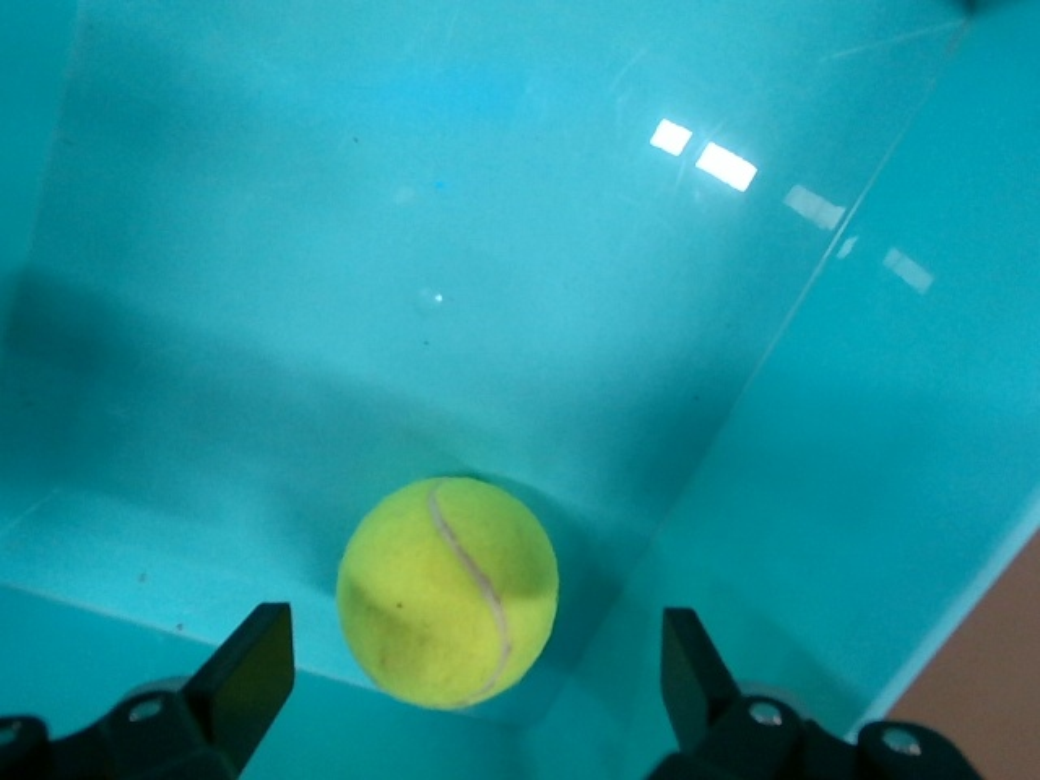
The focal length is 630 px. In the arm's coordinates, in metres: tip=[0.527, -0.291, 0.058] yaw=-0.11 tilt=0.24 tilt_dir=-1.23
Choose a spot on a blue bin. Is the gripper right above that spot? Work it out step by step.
Blue bin: pixel (680, 272)
Going straight down, the gripper lands at: (482, 615)
Offset right in the picture: about 0.065 m
Offset up in the picture: about 0.082 m
Picture right, in the arm's axes = (cos(yaw), sin(yaw)) = (cos(-0.11), sin(-0.11)) = (0.994, -0.110)
Picture up, in the arm's axes = (-sin(yaw), cos(yaw)) = (0.110, 0.994)
Move = offset right * picture right + offset up * picture up = 0.065 * (0.994, -0.110) + 0.082 * (0.110, 0.994) = (0.074, 0.074) m
Goal = tip + move = (0.527, -0.291) + (0.074, 0.074) = (0.601, -0.217) m
Distance to move = sqrt(0.074^2 + 0.074^2) = 0.105 m
Lined up (within 0.02 m)? 0.105 >= 0.02, so no
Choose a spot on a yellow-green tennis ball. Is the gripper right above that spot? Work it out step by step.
Yellow-green tennis ball: pixel (449, 580)
Going straight down, the gripper lands at: (482, 615)
Offset right in the picture: about -0.008 m
Offset up in the picture: about 0.009 m
Picture right, in the arm's axes = (cos(yaw), sin(yaw)) = (cos(-0.11), sin(-0.11)) = (0.994, -0.110)
Picture up, in the arm's axes = (-sin(yaw), cos(yaw)) = (0.110, 0.994)
Move = offset right * picture right + offset up * picture up = -0.008 * (0.994, -0.110) + 0.009 * (0.110, 0.994) = (-0.007, 0.010) m
Goal = tip + move = (0.527, -0.291) + (-0.007, 0.010) = (0.520, -0.281) m
Distance to move = sqrt((-0.007)^2 + 0.010^2) = 0.012 m
Lined up (within 0.02 m)? 0.012 < 0.02, so yes
